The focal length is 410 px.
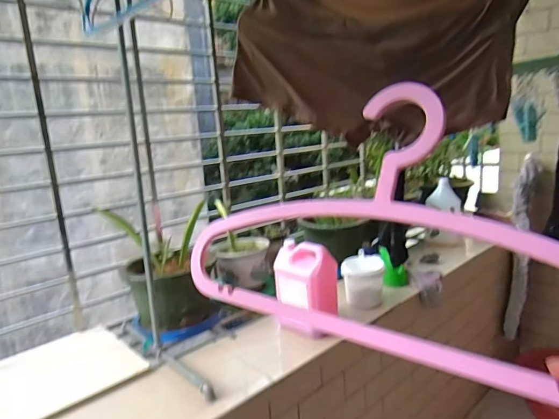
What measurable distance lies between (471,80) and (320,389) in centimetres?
97.6

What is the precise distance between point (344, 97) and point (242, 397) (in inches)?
30.87

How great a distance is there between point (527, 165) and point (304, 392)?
64.18 inches

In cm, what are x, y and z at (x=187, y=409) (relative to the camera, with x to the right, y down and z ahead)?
(-21.9, 47.8, 97.7)

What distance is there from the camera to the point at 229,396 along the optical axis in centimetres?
101.2

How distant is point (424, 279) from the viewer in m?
1.602

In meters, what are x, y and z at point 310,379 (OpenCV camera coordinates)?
(0.089, 0.488, 1.174)

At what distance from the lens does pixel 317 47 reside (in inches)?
22.18

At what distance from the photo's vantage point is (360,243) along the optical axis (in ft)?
5.694

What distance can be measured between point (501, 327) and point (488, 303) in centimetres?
16.3

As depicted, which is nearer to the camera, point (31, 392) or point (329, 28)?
point (329, 28)

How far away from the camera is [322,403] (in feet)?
4.038

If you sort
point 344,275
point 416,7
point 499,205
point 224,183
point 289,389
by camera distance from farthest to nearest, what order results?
1. point 499,205
2. point 224,183
3. point 344,275
4. point 289,389
5. point 416,7

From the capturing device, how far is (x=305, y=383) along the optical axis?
3.828 feet

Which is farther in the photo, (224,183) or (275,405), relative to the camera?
(224,183)

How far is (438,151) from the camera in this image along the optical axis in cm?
226.0

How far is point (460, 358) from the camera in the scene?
288mm

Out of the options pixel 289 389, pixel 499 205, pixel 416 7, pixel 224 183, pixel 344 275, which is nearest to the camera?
pixel 416 7

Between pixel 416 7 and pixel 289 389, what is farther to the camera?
pixel 289 389

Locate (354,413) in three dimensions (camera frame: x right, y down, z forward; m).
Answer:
(0.250, 0.682, 1.365)

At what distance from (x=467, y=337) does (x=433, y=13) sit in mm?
2141

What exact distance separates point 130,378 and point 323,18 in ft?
3.367

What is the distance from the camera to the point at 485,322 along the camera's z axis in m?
2.250
